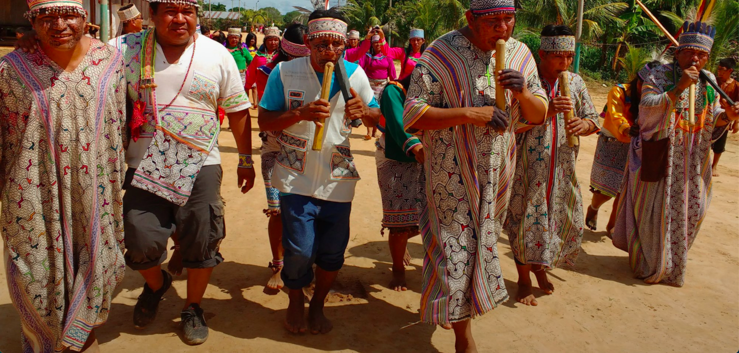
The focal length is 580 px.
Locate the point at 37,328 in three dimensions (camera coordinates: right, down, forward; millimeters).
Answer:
(-1821, 830, 3201)

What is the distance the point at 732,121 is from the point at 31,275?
6260mm

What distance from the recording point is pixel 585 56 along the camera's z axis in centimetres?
2900

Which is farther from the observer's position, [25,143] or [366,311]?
[366,311]

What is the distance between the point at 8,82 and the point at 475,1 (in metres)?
2.52

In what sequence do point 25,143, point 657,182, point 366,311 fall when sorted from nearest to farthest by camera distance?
point 25,143, point 366,311, point 657,182

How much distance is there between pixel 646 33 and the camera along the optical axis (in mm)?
27875

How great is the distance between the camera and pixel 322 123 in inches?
140

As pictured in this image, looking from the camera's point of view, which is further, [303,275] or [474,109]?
[303,275]

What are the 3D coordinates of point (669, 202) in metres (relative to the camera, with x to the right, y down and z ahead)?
(2.72, 0.24, 5.30)

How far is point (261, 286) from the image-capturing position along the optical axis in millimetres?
4742

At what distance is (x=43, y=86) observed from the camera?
3.03 meters

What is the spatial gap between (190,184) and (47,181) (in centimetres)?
75

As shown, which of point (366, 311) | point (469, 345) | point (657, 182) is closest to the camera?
point (469, 345)

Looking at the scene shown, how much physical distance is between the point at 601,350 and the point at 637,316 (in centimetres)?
79

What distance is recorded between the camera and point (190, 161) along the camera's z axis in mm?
3508

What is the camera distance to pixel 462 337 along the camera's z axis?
3656 millimetres

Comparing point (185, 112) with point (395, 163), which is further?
point (395, 163)

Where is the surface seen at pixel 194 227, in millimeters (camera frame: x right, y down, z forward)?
(-1085, 316, 3631)

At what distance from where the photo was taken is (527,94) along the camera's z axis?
3309 millimetres

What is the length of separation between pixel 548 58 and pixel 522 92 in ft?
4.54

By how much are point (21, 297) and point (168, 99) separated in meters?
1.33

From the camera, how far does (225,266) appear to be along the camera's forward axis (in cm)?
512
